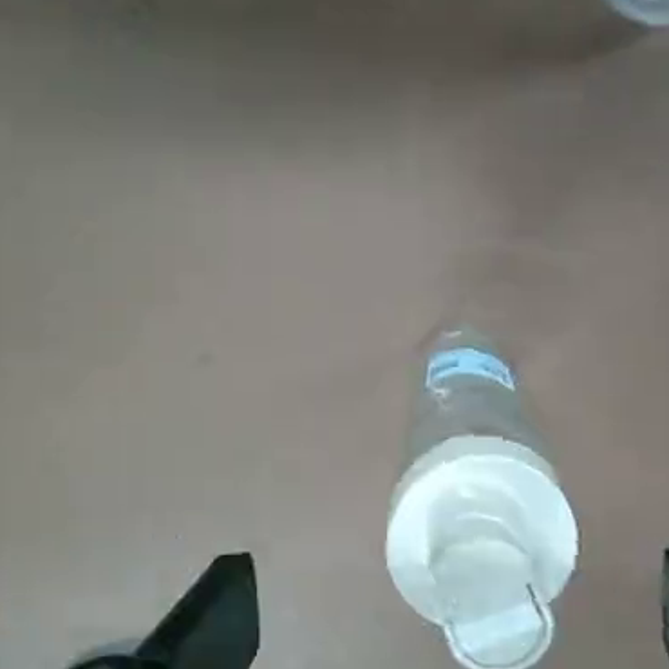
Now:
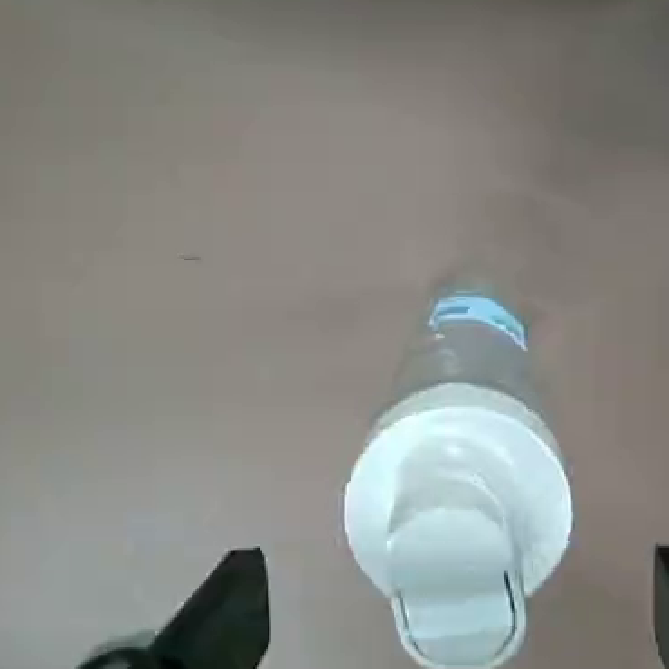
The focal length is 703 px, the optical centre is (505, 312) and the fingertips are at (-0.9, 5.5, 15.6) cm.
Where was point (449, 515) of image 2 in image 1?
[473, 548]
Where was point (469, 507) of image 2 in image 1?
[488, 538]
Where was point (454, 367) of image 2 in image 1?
[456, 422]
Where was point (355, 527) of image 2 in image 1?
[398, 571]
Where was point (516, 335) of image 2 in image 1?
[503, 378]
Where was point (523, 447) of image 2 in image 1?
[525, 480]
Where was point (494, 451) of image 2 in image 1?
[501, 488]
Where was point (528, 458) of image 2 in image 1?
[531, 488]
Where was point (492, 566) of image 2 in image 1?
[516, 582]
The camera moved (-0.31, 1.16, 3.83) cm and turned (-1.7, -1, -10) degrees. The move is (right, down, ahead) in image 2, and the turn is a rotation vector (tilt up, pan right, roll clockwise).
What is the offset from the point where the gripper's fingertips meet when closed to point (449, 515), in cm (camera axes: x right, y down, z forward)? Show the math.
In image 1: (473, 548)
Lens distortion: small
Corrected for the turn = (473, 548) rotated by (1.7, 1, 10) degrees = (447, 517)
Shift in x = 447 - 449 = -2 px, too small to triangulate
Depth: about 14.1 cm
Right of the camera = (x - centre x) * depth / focal length = (449 - 505) * 14.1 / 703 = -1.1 cm
Down from the camera = (y - centre y) * depth / focal length = (515 - 312) * 14.1 / 703 = 4.1 cm
From the fingertips = (right, down, depth) - fingertips = (-1.1, 4.1, 14.1) - (-0.9, 5.5, 15.6) = (-0.2, -1.4, -1.5) cm
Between the fingers? maybe
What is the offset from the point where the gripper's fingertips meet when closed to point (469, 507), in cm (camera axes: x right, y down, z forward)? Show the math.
In image 1: (488, 538)
Lens distortion: small
Corrected for the turn = (488, 538) rotated by (1.7, 1, 10) degrees = (464, 510)
Shift in x = 464 - 469 = -5 px, too small to triangulate
Depth: about 14.3 cm
Right of the camera = (x - centre x) * depth / focal length = (469 - 505) * 14.3 / 703 = -0.7 cm
Down from the camera = (y - centre y) * depth / focal length = (507 - 312) * 14.3 / 703 = 4.0 cm
From the fingertips = (right, down, depth) - fingertips = (-0.7, 4.0, 14.3) - (-0.9, 5.5, 15.6) = (0.2, -1.5, -1.3) cm
Between the fingers? maybe
